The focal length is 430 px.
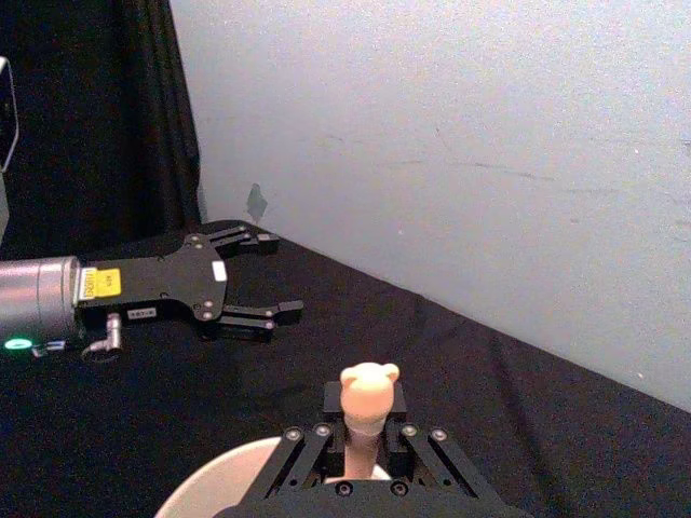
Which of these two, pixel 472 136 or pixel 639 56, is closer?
pixel 639 56

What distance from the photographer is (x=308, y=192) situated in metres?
0.664

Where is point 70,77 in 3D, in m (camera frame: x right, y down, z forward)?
(-0.479, -0.322, 0.742)

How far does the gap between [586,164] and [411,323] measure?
23.9 cm

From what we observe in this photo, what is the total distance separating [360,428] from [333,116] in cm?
50.4

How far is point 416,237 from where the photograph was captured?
533 mm

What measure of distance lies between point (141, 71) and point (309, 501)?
0.893m

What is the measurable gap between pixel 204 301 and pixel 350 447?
0.183m

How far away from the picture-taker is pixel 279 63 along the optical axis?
62.5 centimetres

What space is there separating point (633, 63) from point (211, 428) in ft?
1.460

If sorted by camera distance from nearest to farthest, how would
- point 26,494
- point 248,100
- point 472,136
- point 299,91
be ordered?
point 26,494, point 472,136, point 299,91, point 248,100

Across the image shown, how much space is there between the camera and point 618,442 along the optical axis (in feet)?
1.079

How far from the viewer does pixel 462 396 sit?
1.247 feet

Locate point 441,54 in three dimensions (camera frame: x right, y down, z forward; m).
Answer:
(0.102, -0.212, 0.437)

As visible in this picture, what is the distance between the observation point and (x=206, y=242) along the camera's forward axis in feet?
1.103

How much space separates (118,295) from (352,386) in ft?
0.711

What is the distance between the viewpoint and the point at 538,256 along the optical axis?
0.426 m

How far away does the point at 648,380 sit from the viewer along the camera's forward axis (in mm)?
384

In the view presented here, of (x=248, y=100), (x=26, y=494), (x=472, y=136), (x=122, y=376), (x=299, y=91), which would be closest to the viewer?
(x=26, y=494)

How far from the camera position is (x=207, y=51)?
751 mm

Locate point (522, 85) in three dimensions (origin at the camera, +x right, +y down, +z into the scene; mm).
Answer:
(165, -160, 389)

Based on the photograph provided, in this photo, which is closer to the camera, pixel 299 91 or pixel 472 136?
pixel 472 136

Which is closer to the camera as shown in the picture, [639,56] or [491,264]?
[639,56]
